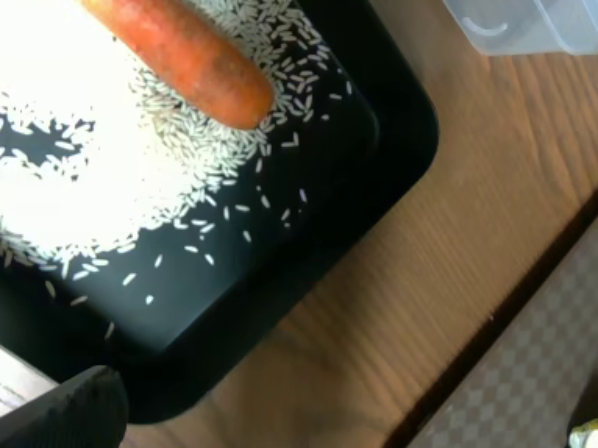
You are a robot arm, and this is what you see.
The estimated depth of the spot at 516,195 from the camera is 30.7 cm.
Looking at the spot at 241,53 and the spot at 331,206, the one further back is the spot at 331,206.
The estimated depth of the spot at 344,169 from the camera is 25.8 cm.
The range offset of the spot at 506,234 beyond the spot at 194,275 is 6.8 cm.
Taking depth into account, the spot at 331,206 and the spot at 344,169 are 2.1 cm apart.
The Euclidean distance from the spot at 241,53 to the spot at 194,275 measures 10.2 cm.
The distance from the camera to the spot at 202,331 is 24.1 cm.
